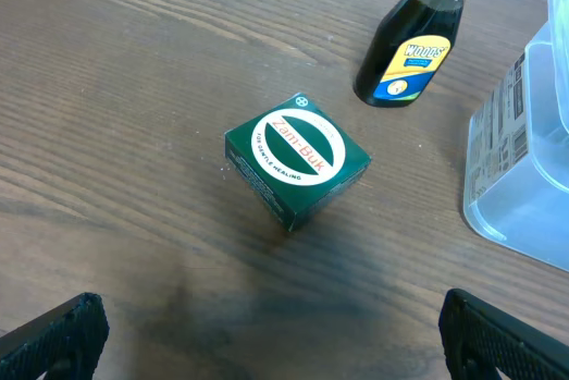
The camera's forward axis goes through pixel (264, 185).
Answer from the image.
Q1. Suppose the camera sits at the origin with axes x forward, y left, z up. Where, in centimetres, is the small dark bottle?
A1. (22.5, -9.5, 8.8)

